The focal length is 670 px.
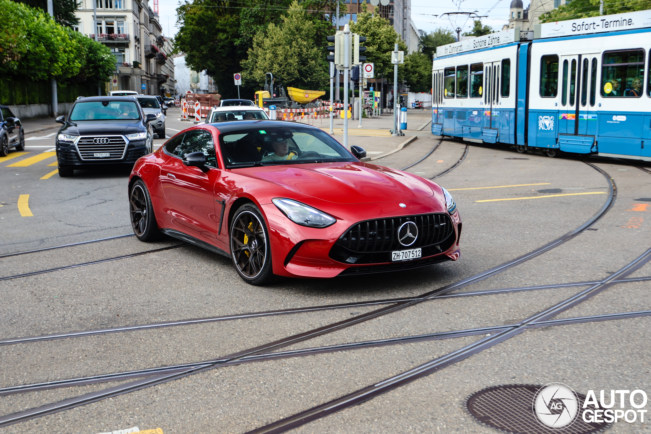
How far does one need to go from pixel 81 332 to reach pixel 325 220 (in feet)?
6.31

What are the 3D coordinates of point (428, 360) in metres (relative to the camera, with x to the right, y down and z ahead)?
(0.60, 0.84, 3.93)

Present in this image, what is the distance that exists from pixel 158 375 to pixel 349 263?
192 centimetres

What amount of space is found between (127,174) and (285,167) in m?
10.1

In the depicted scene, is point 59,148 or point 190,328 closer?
point 190,328

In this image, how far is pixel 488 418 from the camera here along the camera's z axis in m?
3.18

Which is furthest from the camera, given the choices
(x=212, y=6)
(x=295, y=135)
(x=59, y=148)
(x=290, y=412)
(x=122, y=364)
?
(x=212, y=6)

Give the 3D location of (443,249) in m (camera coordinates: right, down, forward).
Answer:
(0.99, 0.27, 5.63)

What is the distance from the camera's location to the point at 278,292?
5.49m

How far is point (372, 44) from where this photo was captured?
69.9m

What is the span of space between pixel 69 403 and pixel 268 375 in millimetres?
1040

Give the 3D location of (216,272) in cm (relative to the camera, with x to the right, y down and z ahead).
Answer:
(-102, 51, 624)

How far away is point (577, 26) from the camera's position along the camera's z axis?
55.0 ft

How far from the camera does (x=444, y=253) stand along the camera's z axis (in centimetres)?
564

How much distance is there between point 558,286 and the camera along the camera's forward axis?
18.2 feet

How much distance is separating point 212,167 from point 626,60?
493 inches

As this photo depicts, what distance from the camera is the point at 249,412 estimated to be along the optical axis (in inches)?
129

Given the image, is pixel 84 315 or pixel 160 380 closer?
pixel 160 380

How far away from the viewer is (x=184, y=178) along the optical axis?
6.72 meters

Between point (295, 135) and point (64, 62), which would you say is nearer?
point (295, 135)

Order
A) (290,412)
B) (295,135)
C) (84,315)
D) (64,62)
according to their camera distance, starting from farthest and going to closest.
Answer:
(64,62)
(295,135)
(84,315)
(290,412)

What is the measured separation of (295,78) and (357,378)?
64.6 meters

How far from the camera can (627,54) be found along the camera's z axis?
1543 cm
